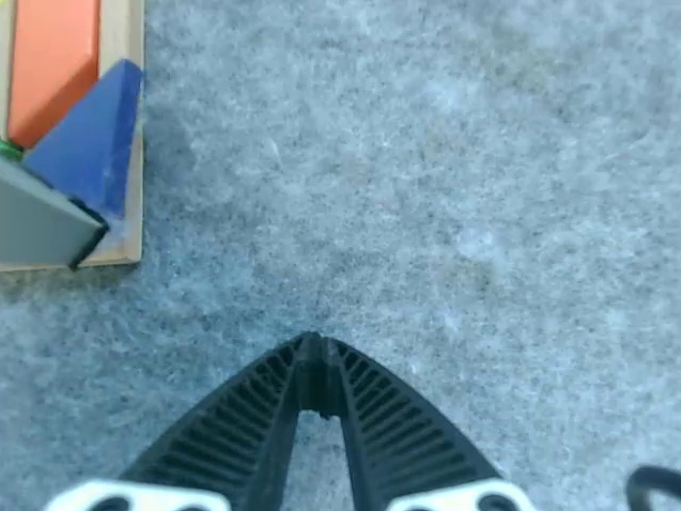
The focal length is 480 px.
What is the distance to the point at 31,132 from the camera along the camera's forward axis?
14.5 cm

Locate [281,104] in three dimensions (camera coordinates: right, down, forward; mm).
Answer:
(-17, -45, 144)

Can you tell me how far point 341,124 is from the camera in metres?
0.141

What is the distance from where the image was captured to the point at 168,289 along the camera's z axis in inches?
5.57

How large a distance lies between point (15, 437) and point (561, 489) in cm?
15.1

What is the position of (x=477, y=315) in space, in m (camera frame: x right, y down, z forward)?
(0.037, 0.016, 0.129)

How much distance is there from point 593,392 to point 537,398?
0.047ft

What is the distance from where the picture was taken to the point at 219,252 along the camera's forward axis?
14.1cm

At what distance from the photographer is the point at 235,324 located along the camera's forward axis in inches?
5.42

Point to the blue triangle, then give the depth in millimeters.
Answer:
(90, 139), 121 millimeters

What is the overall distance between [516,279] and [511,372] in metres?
0.025

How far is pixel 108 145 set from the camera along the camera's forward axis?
0.120 meters

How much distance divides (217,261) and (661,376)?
12.3cm

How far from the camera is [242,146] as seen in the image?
0.143m

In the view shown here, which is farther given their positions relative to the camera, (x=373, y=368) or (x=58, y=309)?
(x=58, y=309)

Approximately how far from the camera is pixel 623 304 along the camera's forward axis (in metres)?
0.126

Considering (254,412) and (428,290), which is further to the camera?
(428,290)

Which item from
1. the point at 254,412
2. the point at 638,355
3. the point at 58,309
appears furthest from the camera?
the point at 58,309
